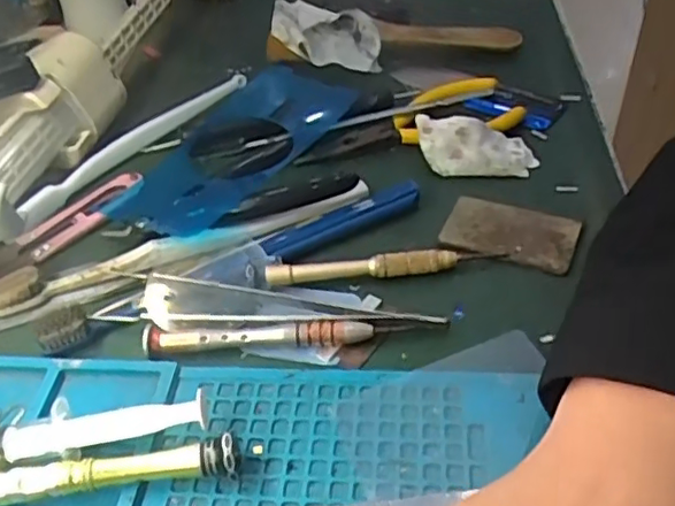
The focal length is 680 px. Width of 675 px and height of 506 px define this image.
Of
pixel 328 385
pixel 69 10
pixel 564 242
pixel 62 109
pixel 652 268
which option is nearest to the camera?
pixel 652 268

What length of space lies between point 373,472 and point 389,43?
0.992 feet

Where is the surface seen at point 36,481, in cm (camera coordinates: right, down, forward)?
(-10.1, 7.7, 22.9)

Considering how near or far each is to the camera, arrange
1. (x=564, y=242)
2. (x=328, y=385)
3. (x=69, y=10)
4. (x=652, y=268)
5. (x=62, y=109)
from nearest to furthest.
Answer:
(x=652, y=268) < (x=328, y=385) < (x=564, y=242) < (x=62, y=109) < (x=69, y=10)

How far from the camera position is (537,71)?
1.477ft

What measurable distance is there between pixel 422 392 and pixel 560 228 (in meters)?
0.11

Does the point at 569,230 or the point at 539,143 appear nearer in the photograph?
the point at 569,230

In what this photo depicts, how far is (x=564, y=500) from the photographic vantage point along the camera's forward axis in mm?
179

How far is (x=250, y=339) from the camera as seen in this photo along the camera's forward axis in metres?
0.28

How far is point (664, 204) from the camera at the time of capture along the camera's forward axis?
258 mm

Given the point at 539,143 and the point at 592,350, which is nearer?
the point at 592,350

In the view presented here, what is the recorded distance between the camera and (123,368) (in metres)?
0.28

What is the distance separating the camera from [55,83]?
0.37 meters

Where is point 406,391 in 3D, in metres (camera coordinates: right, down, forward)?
(0.026, 0.053, 0.261)

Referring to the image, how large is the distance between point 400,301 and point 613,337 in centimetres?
9.7

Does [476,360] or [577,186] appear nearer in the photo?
[476,360]

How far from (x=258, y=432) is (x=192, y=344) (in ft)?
0.16

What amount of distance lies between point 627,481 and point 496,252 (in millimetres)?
145

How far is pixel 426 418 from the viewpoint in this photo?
25.2cm

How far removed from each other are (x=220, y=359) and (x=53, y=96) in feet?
0.61

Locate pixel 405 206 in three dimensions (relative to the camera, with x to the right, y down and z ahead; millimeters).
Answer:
(33, -23, 336)

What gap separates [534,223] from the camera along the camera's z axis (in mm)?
324

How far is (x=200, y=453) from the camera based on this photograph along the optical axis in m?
0.23
